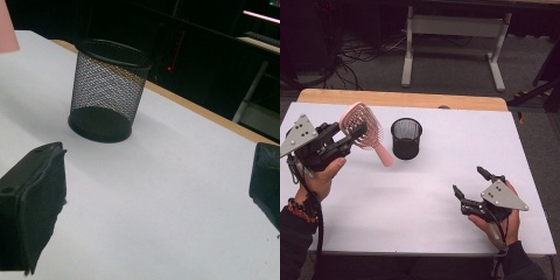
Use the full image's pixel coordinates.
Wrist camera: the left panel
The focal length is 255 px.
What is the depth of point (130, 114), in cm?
30.4
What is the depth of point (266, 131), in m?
1.618
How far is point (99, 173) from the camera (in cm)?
25.6
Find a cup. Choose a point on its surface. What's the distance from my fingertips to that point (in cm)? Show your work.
Where the fingertips would meet: pixel (156, 154), depth ~ 11.2 cm
Cup: pixel (107, 90), depth ~ 27.2 cm
Forward = object depth - fingertip depth = 27.2 - 11.2 = 16.0 cm
Right of the fingertips ~ -3.9 cm
Down from the fingertips ~ -6.0 cm
Distance = sqrt(forward**2 + right**2 + down**2) = sqrt(16.0**2 + (-3.9)**2 + (-6.0)**2) = 17.5 cm
